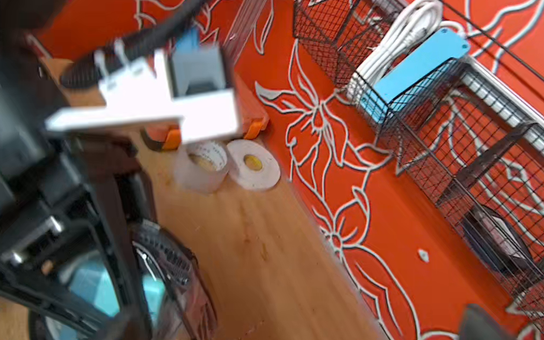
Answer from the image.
Input: Between the point at 532,189 and the point at 298,210, how much farther out is the latter?
(a) 26.8 cm
(b) 93.1 cm
(c) 61.5 cm
(d) 40.6 cm
Output: (a) 26.8 cm
Input: depth from camera for the point at 166,245
(a) 22.5 cm
(b) 12.1 cm
(c) 42.0 cm
Output: (a) 22.5 cm
Input: Estimate the distance between the camera and the point at 243,313.
(a) 53.8 cm
(b) 32.8 cm
Output: (a) 53.8 cm
Input: Which would the camera see as farther away: the point at 469,339 or the point at 530,237?
(a) the point at 530,237
(b) the point at 469,339
Output: (a) the point at 530,237
Input: So how far is the point at 360,275 from the point at 532,189?
(a) 58.9 cm
(b) 34.1 cm
Output: (b) 34.1 cm
Input: How far do you reckon the point at 530,237 is from the point at 166,245?
(a) 78.7 cm
(b) 18.2 cm
(c) 29.7 cm
(d) 48.3 cm
Output: (d) 48.3 cm
Input: How much distance separates the camera from the point at 360,275?
(a) 70.7 cm
(b) 23.0 cm
(c) 40.4 cm
(d) 13.2 cm
Output: (a) 70.7 cm
